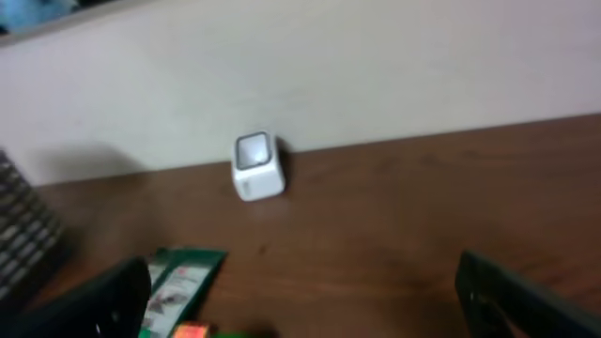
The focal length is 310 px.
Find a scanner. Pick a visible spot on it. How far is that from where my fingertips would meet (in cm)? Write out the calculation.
Where the fingertips would meet: at (297, 279), depth ≈ 9.5 cm
Scanner: at (255, 167), depth ≈ 57.4 cm
Forward = object depth - fingertip depth = 57.4 - 9.5 = 47.9 cm
Right of the fingertips ≈ -7.8 cm
Down from the fingertips ≈ -3.5 cm
Straight-line distance = √(forward² + right² + down²) = √(47.9² + (-7.8)² + (-3.5)²) = 48.7 cm
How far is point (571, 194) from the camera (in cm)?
43.0
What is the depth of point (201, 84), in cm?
62.2
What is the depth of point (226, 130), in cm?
68.6
